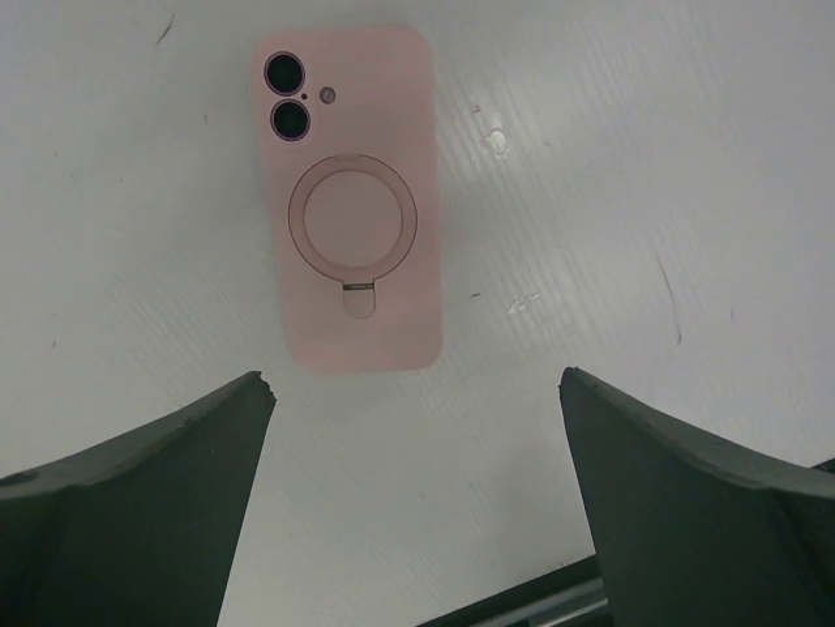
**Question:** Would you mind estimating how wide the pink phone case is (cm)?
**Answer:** 7.7 centimetres

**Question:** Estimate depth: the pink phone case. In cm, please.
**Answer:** 23.2 centimetres

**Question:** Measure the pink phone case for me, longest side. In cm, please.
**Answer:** 15.6 centimetres

